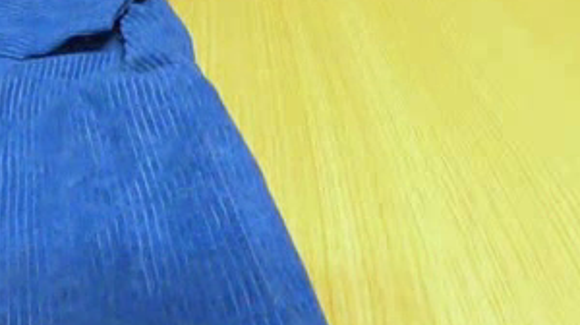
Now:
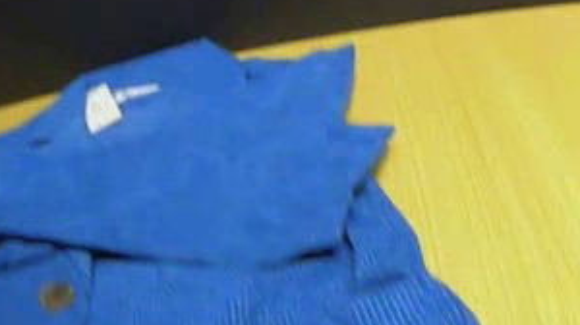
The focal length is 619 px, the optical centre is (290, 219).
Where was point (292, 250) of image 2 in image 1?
[61, 38]
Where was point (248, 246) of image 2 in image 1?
[15, 40]
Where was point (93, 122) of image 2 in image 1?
out of view
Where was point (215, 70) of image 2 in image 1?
out of view
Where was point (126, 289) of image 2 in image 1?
out of view
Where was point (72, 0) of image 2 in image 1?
out of view
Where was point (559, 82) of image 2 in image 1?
out of view
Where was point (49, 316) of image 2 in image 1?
out of view
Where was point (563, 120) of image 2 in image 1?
out of view
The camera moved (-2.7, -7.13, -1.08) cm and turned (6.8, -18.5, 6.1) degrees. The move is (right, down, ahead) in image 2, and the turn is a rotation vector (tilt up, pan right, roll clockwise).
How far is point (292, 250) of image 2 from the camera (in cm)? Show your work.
Match in image 1: (61, 38)
Lens distortion: too large to triangulate
Depth by eye ≈ 31.3 cm
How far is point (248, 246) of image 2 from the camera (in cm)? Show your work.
Match in image 1: (15, 40)
Lens distortion: too large to triangulate
Depth by eye ≈ 32.4 cm
